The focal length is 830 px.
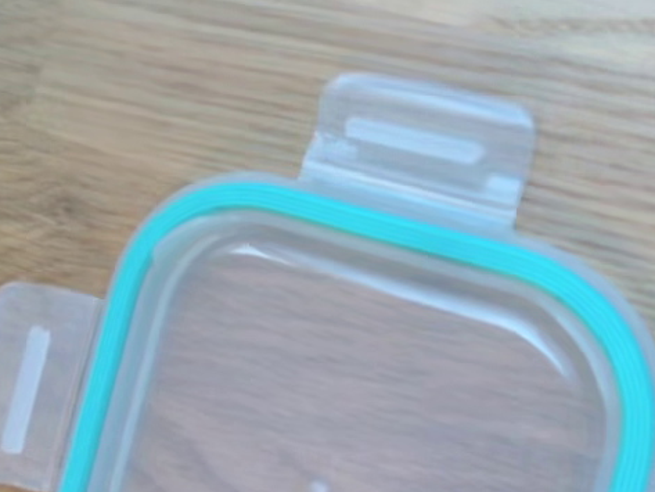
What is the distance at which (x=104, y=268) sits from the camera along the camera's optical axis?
0.690 feet

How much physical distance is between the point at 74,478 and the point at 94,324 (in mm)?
37

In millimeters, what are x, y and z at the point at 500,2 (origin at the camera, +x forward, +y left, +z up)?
(179, -37, 53)

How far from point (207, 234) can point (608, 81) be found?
0.10 meters

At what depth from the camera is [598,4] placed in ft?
0.56

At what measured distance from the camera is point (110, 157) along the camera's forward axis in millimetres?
211

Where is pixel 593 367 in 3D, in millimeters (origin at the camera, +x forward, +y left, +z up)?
(166, -53, -24)

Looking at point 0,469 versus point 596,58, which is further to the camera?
point 0,469

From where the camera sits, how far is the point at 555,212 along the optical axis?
172 millimetres

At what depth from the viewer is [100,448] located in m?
0.20

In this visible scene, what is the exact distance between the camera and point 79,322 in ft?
0.66

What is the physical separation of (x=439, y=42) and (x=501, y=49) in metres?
0.01

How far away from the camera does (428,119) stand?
0.597 ft

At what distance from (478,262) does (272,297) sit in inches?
1.97

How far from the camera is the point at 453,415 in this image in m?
0.18

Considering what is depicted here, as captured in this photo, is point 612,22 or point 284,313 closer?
point 612,22

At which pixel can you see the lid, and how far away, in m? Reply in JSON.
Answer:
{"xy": [362, 395], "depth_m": 0.183}
